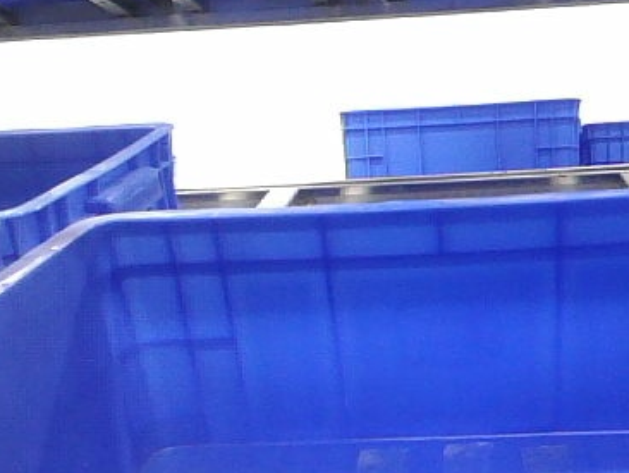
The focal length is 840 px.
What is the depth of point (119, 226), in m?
0.497
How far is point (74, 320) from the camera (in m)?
0.464
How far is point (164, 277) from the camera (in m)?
0.507
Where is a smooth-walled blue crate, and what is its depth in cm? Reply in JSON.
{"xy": [525, 133], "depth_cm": 140.5}
